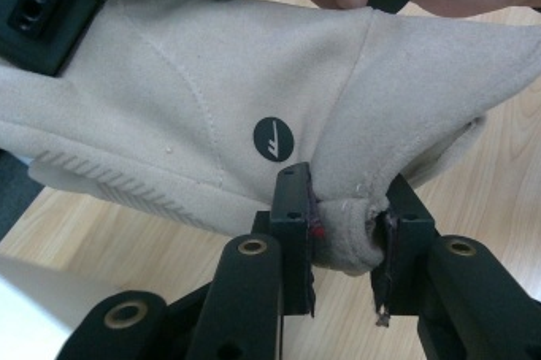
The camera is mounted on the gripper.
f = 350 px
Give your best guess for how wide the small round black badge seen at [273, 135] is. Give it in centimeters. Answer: 1.2 cm
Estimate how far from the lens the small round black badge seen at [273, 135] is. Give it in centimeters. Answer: 11.0 cm
